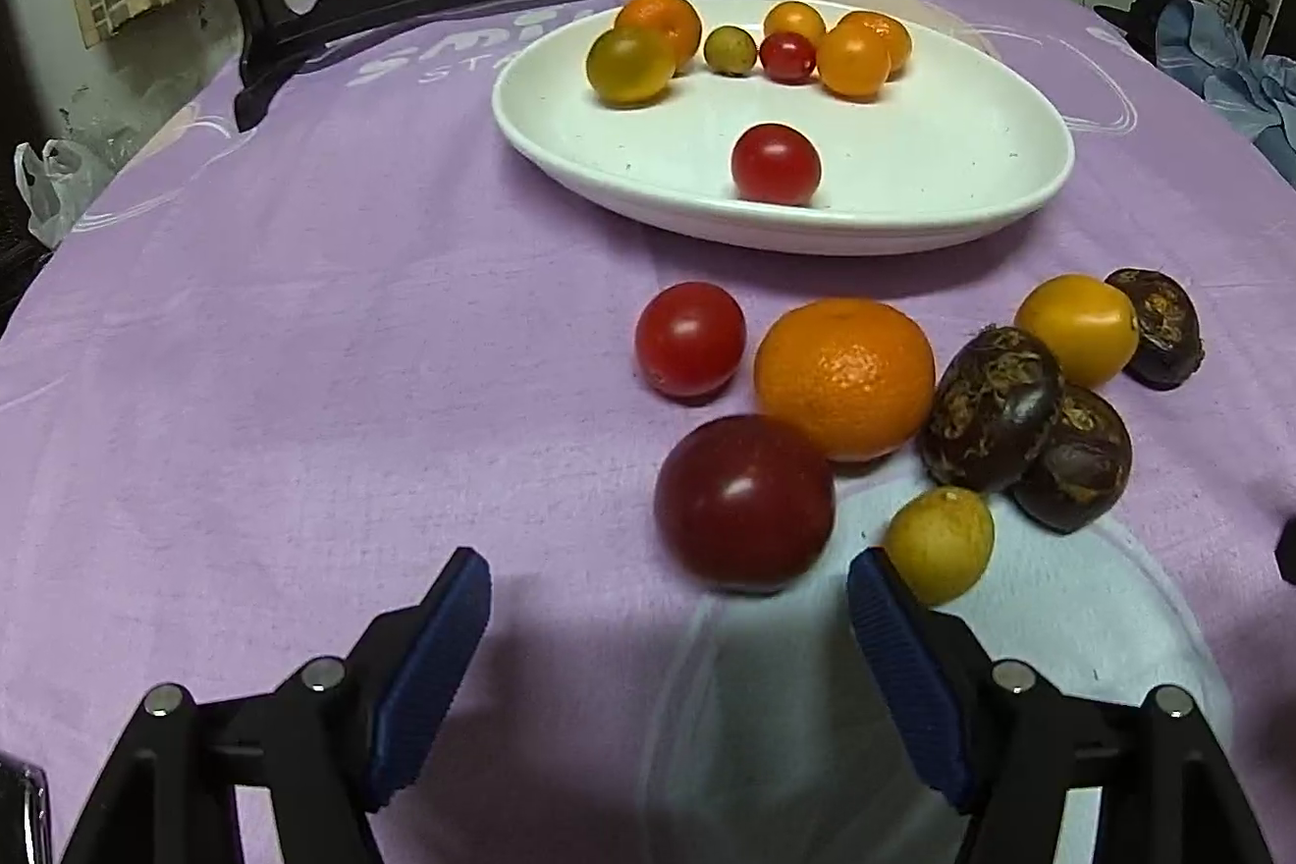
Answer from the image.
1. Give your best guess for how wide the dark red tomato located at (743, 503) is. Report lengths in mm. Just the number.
37
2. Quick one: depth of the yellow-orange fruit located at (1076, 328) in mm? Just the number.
139
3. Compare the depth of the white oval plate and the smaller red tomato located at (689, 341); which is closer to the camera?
smaller red tomato
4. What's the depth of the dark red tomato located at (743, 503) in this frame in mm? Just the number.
112
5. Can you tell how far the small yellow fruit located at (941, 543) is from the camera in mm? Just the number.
115
